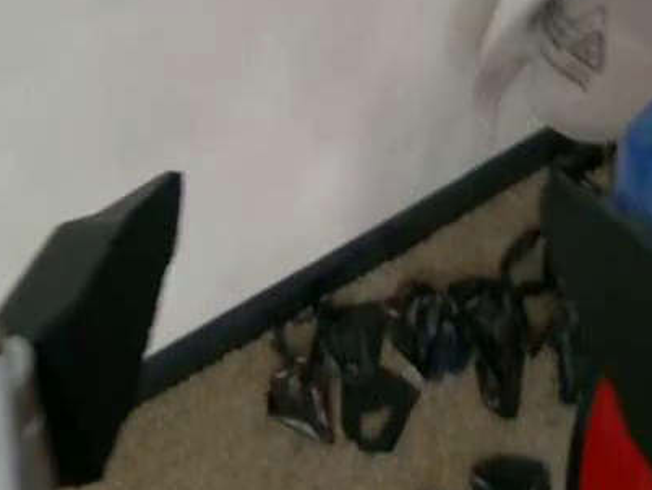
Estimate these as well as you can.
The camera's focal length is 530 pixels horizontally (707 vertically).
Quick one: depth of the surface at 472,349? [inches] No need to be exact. approximately 19 in
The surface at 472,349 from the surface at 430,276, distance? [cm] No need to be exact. approximately 6 cm
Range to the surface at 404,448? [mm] approximately 468 mm
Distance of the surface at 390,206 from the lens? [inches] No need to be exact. approximately 17 in
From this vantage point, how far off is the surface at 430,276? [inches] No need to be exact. approximately 20 in
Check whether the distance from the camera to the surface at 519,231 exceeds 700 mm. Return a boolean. false
